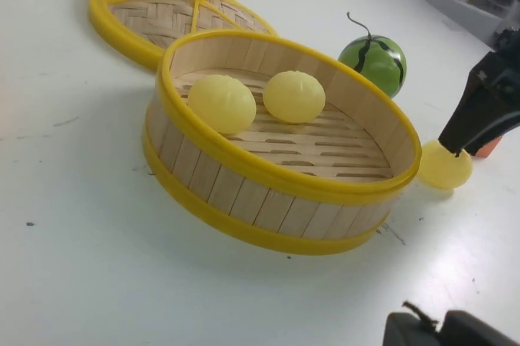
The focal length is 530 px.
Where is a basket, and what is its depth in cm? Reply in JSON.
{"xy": [293, 185], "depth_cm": 34.6}
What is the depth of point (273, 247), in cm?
38.6
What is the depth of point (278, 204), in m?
0.359
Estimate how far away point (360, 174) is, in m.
0.433
